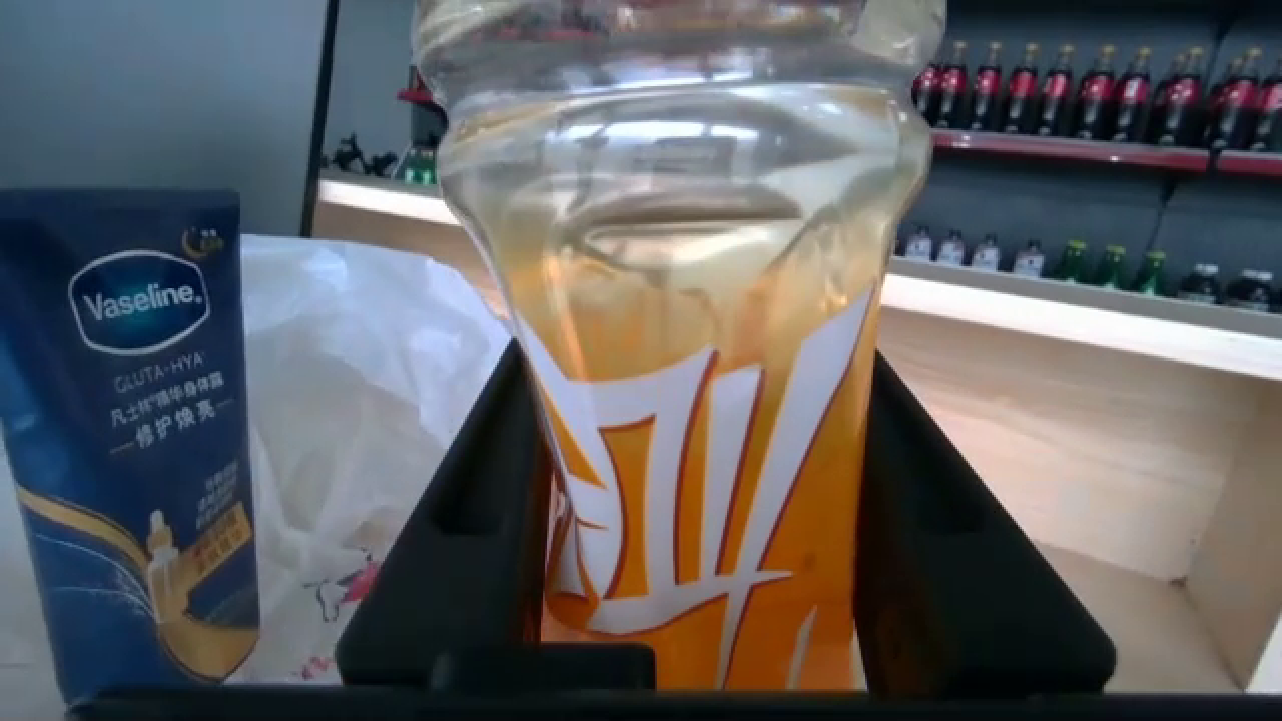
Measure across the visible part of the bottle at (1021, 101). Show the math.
Physical size ≈ 19.7 cm
Endpoints: (1017, 132), (1031, 45)
Size in pixels = √((1031 − 1017)² + (132 − 45)²) = 88 px
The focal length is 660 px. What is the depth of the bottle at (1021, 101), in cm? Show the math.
Depth = focal length × physical size ÷ size in pixels = 660 × 19.7 ÷ 88 = 147.8 cm
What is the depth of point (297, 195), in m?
0.55
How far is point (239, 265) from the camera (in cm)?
24.7
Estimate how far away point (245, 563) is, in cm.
25.7
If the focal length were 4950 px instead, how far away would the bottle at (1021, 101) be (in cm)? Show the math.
Depth = focal length × physical size ÷ size in pixels = 4950 × 19.7 ÷ 88 = 1108.1 cm
